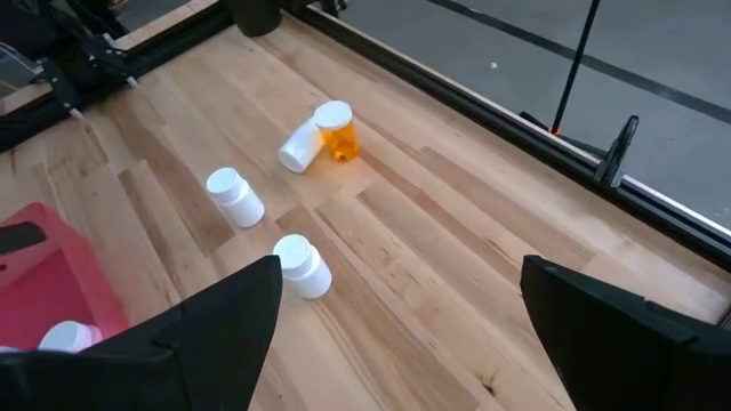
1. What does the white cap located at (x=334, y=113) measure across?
Approx. 4.3 cm
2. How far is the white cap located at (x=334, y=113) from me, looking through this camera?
Approx. 43.6 cm
